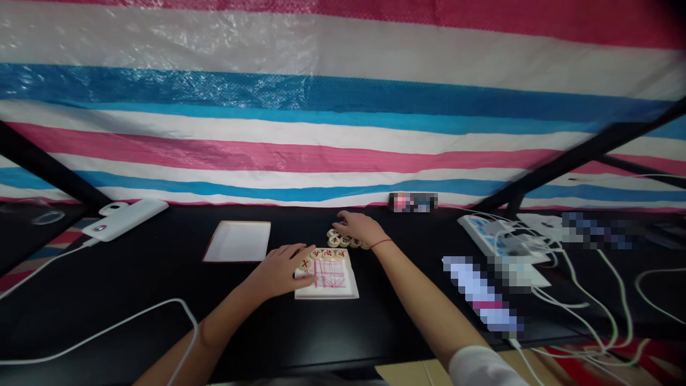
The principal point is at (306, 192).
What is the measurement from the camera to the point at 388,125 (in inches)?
10.94

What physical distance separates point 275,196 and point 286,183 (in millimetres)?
62

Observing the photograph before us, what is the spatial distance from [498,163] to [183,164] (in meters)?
0.73

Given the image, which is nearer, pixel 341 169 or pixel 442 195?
pixel 341 169

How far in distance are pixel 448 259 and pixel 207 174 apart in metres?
0.59

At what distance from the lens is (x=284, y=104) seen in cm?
22.6

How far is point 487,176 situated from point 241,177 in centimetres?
65.1

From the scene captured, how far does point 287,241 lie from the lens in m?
0.62

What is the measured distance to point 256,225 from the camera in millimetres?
424

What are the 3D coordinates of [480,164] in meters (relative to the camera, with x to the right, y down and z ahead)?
(0.433, -0.092, 0.420)

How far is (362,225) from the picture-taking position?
1.157ft

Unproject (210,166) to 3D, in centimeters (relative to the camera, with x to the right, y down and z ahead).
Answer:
(-19.0, -6.7, 33.5)

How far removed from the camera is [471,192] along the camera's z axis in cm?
52.7

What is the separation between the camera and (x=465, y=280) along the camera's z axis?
0.39m

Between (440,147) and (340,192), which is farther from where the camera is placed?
(340,192)

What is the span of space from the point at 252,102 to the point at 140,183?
380mm

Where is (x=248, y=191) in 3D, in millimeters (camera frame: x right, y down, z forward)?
(-137, -1, 397)

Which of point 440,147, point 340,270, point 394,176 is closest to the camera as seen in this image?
point 440,147

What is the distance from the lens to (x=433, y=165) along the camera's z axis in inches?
15.45

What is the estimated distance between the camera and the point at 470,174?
1.495 ft

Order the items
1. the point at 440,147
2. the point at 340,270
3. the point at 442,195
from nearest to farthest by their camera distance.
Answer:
the point at 440,147, the point at 340,270, the point at 442,195

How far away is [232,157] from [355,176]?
0.27 metres

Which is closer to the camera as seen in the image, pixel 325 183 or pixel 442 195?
pixel 325 183
